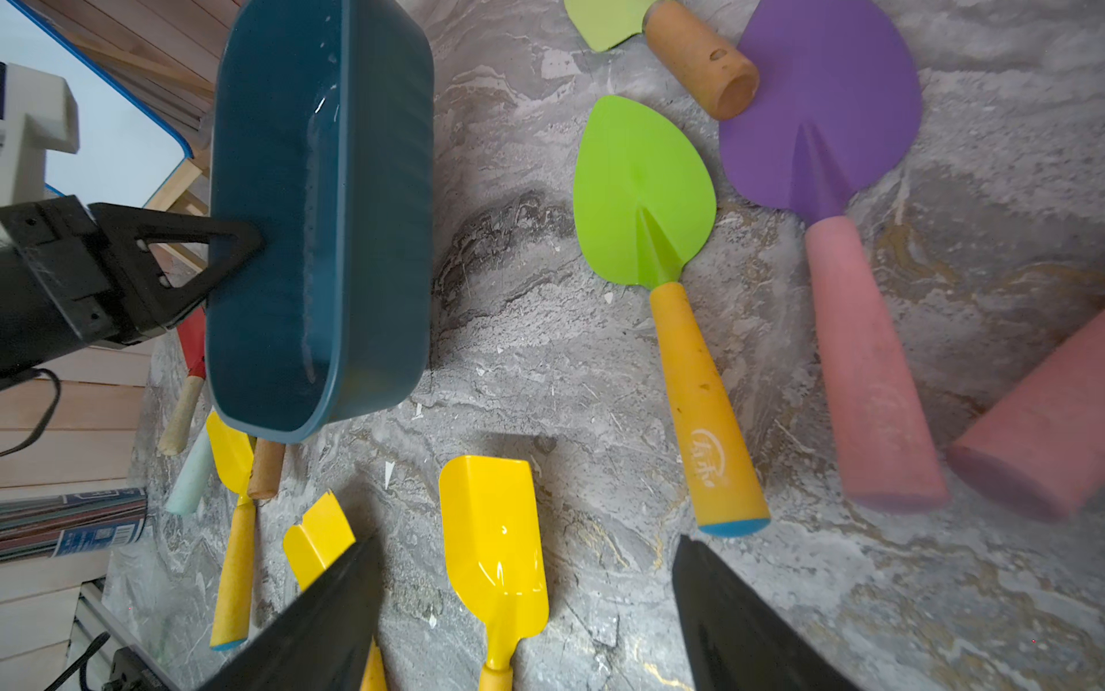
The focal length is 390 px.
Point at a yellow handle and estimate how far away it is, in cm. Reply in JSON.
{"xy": [727, 495], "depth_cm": 14.2}
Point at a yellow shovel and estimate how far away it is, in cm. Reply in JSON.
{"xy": [489, 502], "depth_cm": 22.3}
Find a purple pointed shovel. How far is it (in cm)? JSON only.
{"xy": [826, 128], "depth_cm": 17.0}
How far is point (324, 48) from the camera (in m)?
0.271
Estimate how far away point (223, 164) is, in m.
0.258
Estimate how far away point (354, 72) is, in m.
0.178
